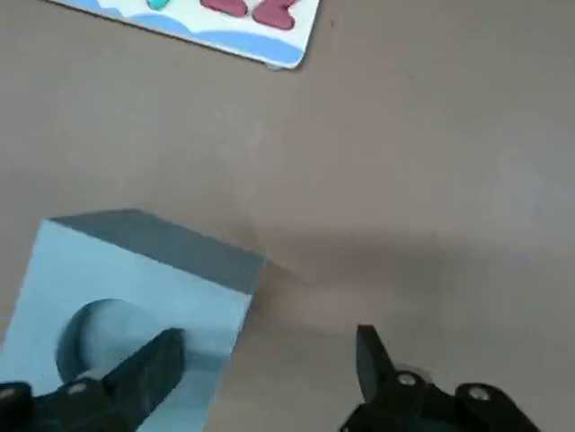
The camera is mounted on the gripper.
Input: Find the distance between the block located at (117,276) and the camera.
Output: 5.5 inches
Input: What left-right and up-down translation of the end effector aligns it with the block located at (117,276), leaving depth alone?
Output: Left 2.4 inches, up 1.2 inches
